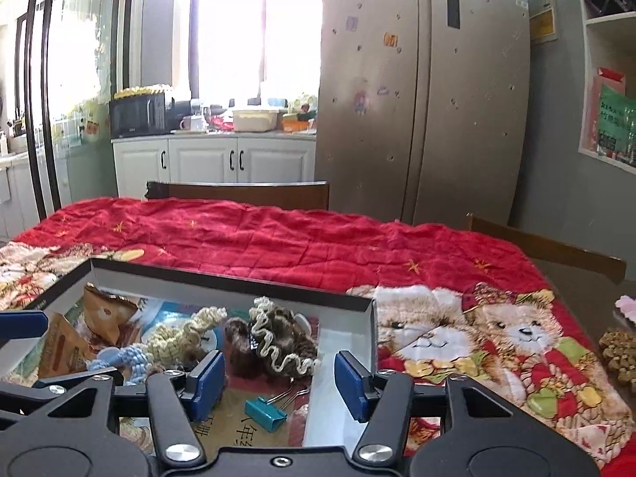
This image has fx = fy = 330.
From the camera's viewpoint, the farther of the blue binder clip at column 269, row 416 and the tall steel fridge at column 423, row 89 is the tall steel fridge.
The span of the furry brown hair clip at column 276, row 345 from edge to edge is seven centimetres.
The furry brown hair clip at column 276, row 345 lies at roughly twenty-three centimetres from the camera.
